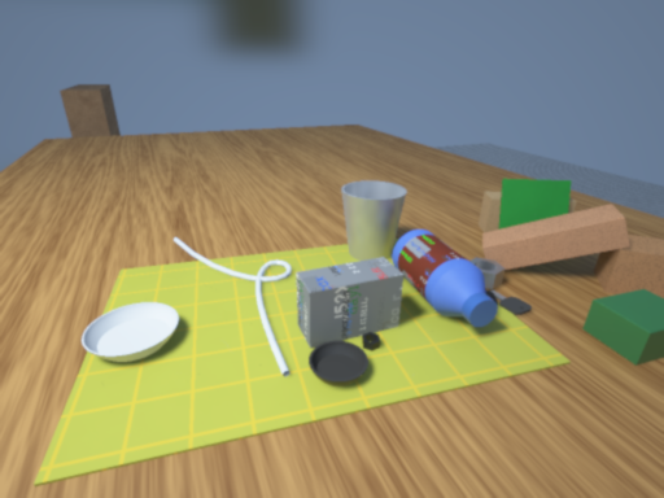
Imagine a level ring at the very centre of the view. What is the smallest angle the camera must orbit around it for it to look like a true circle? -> 65°.
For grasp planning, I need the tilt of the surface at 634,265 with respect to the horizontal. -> 90°.
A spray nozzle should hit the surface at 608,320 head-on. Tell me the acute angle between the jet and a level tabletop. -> 0°.
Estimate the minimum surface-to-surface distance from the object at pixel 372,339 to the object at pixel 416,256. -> 3 inches.
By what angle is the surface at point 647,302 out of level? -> 0°.
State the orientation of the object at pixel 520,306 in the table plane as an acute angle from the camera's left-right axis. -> 61°.
